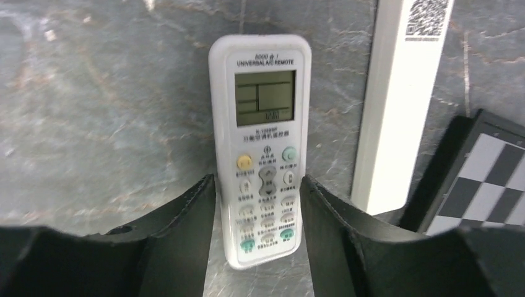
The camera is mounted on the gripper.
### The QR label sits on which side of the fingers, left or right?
right

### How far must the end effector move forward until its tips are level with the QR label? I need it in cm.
6.3

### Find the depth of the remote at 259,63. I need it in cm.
12.0

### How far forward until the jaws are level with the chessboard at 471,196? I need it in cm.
2.8

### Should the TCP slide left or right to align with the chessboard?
right

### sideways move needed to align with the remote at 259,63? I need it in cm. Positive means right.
0.1

